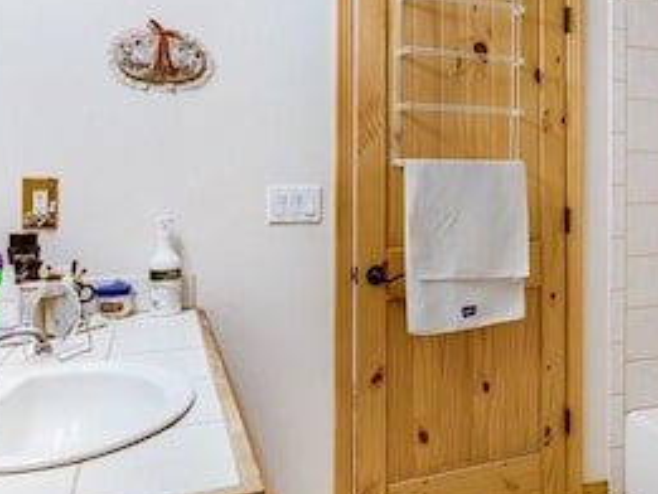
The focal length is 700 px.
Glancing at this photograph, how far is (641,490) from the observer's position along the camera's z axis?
2.48 m

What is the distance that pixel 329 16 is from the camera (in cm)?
213

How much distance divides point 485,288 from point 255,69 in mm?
999

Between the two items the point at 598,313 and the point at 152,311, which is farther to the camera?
the point at 598,313

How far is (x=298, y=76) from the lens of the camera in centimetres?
214

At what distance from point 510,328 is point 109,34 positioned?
1.56m

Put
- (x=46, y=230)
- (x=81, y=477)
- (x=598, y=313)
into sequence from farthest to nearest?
1. (x=598, y=313)
2. (x=46, y=230)
3. (x=81, y=477)

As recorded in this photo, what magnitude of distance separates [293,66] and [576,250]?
3.84 ft

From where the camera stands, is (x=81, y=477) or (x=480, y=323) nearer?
(x=81, y=477)

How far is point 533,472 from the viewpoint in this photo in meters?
2.48

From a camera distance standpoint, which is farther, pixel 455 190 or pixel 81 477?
pixel 455 190

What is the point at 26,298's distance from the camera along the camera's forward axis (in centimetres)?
179

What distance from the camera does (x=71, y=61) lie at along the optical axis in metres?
2.00

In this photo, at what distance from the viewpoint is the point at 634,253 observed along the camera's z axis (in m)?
2.47

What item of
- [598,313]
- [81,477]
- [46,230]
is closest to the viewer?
[81,477]

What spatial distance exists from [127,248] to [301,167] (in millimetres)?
532

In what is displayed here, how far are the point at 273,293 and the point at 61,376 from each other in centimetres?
78

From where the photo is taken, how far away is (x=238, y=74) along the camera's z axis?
2102 mm

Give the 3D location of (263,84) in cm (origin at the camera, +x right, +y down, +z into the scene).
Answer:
(-19, -49, 212)

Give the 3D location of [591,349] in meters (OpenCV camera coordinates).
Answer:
(0.96, 0.37, 2.49)

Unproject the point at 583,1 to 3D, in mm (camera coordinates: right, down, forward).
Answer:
(907, -875, 2314)

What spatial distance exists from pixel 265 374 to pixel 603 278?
1.22 metres

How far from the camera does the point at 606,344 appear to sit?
8.19 feet
